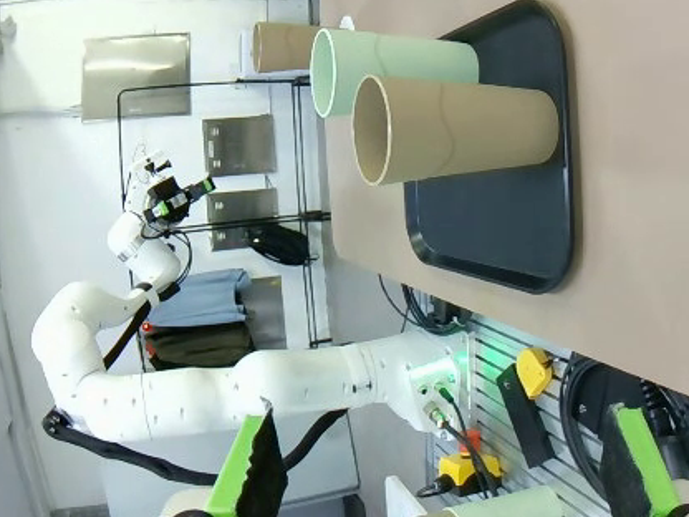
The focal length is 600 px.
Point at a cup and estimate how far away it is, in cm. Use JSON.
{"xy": [418, 126], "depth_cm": 42.5}
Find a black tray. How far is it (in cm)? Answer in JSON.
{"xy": [499, 226], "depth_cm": 60.1}
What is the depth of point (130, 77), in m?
3.75
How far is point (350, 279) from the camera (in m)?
3.96
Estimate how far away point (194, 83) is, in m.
3.95
